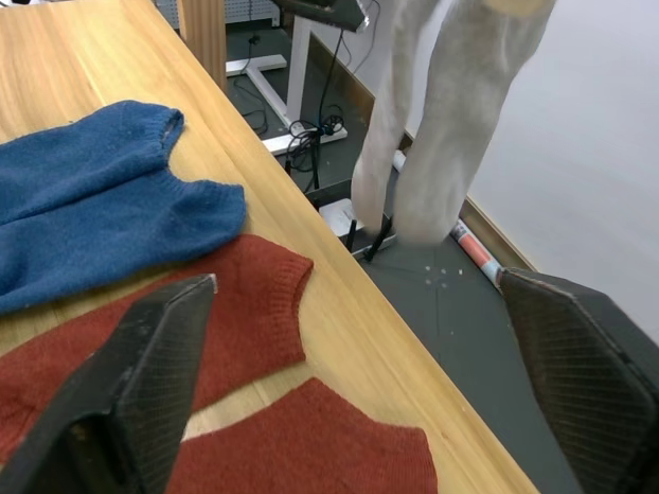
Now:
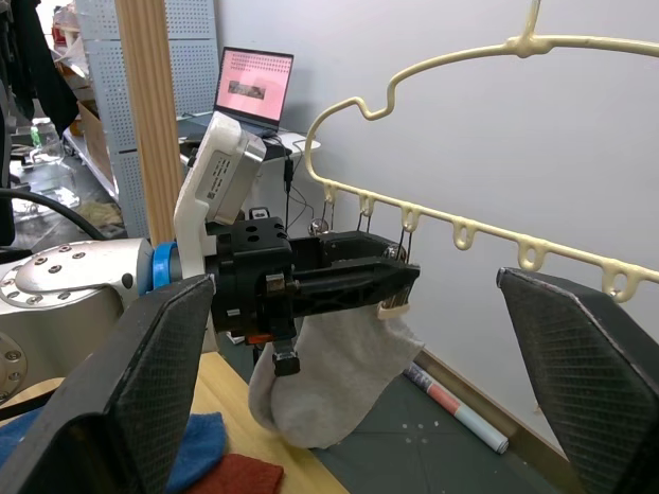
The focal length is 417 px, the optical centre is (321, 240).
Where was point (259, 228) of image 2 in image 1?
moved
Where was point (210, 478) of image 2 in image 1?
[222, 255]
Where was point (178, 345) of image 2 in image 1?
on the gripper
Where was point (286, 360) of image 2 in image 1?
moved
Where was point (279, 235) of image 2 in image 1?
moved
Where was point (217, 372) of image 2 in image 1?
[244, 145]
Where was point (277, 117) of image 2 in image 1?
out of view
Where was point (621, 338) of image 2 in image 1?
on the gripper
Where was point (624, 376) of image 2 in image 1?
on the gripper
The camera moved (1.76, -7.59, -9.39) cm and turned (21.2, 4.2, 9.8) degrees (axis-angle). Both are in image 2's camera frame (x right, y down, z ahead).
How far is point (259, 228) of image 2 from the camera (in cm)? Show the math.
Same point in image 1: it moved, so can't triangulate
Depth by eye ≈ 22.2 cm
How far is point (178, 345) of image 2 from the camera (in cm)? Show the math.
Same point in image 1: it moves with the camera, so can't triangulate
Depth by eye ≈ 8.1 cm
